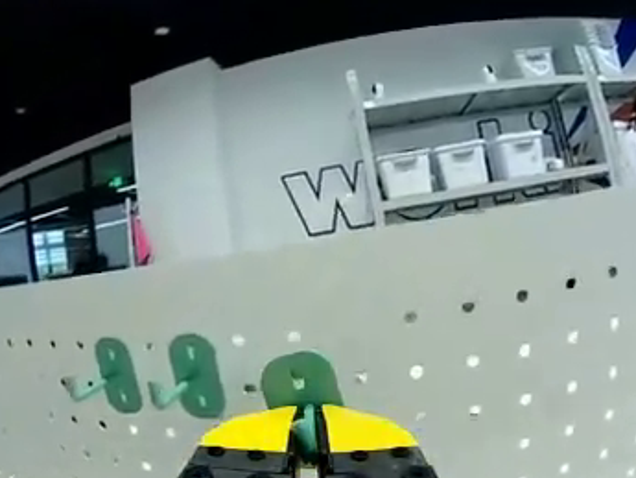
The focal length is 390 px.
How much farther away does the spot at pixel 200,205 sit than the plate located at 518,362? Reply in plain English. Roughly 244.2 centimetres farther from the camera.
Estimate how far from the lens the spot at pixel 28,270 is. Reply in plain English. It's roughly 358.8 centimetres from the lens.
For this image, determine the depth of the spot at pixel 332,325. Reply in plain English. I'd say 16.6 centimetres.
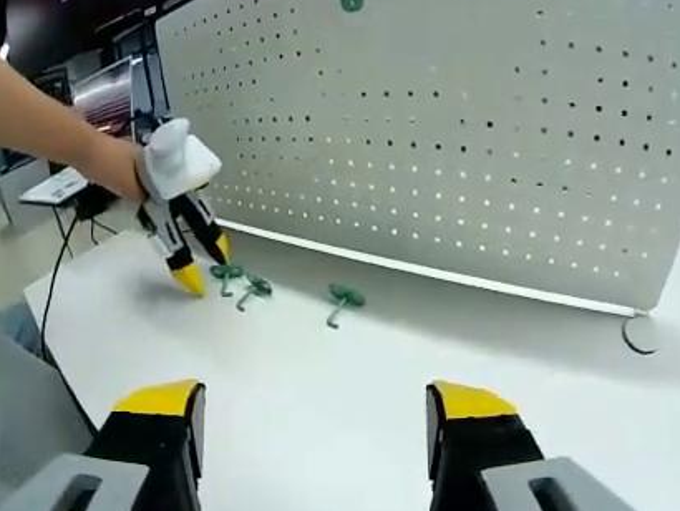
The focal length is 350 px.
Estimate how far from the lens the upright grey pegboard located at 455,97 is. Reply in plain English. It's roughly 28.8 centimetres from the lens.
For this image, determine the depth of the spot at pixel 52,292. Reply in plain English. I'd say 42.6 centimetres.
